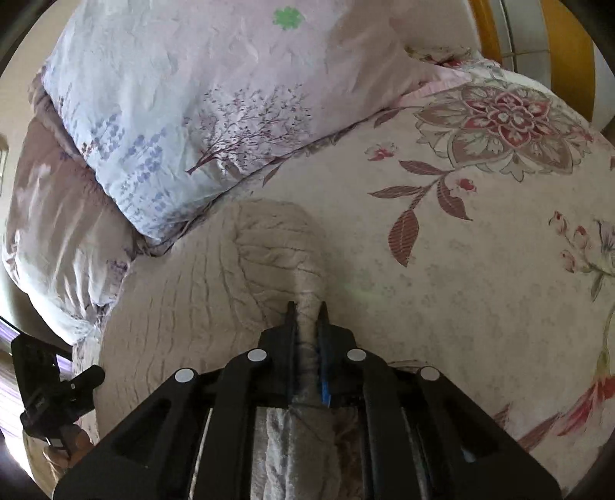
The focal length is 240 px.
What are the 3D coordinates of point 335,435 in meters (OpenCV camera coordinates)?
(0.014, 0.094, 0.094)

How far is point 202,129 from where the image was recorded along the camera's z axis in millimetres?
185

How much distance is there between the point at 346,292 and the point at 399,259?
3.7 cm

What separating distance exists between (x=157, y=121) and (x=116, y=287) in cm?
25.9

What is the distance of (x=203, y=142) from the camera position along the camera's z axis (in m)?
0.196

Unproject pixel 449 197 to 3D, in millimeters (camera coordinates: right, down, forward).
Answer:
(93, -35, 132)

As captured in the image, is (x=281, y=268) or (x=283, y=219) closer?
(x=281, y=268)

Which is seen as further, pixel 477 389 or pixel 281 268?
pixel 281 268

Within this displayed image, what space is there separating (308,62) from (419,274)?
0.592ft

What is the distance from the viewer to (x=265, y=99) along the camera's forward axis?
0.562ft

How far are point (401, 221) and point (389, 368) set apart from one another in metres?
0.098

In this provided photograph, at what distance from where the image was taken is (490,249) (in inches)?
4.09

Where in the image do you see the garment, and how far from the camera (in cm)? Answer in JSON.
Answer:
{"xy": [215, 277], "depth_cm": 15.4}

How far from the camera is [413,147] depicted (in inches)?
6.60

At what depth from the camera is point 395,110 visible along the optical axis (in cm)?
20.2

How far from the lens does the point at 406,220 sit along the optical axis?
14.1 centimetres

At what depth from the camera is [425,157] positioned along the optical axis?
0.157m

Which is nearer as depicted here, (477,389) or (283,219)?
(477,389)
